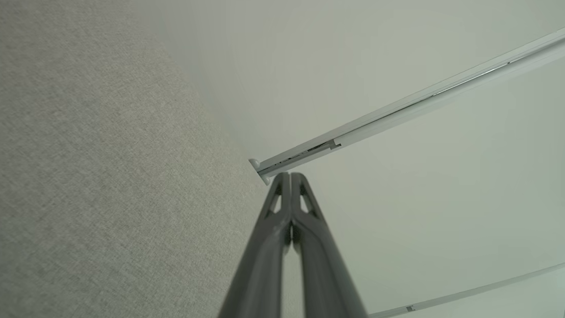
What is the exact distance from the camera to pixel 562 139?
0.723 m

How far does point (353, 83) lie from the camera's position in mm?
689

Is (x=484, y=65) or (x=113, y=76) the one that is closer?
(x=113, y=76)

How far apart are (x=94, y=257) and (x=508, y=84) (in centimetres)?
96.0

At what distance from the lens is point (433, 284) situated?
1.087 metres

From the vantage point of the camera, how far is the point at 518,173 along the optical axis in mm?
794

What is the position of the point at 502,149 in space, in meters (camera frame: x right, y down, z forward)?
(0.720, -0.033, 0.755)

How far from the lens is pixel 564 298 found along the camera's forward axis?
3.521 feet

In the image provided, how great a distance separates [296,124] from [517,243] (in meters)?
1.069

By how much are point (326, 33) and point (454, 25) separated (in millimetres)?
326

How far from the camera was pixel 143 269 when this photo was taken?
0.180 metres

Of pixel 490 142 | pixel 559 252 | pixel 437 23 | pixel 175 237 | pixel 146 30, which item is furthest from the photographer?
pixel 559 252

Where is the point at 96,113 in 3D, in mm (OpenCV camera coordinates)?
(-147, -36, 202)

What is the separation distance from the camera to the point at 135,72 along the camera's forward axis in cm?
27.2

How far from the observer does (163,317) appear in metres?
0.178

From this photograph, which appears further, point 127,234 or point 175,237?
point 175,237

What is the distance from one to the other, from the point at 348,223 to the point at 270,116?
504 mm

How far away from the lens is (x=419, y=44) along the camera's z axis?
629 mm

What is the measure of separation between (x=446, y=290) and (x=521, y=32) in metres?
1.097

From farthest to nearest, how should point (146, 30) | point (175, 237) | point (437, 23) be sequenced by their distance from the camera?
point (437, 23) > point (146, 30) > point (175, 237)

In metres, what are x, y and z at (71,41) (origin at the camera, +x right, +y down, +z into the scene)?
(-0.177, -0.099, 0.213)

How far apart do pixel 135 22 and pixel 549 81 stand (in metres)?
1.018

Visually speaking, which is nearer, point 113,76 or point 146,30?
point 113,76
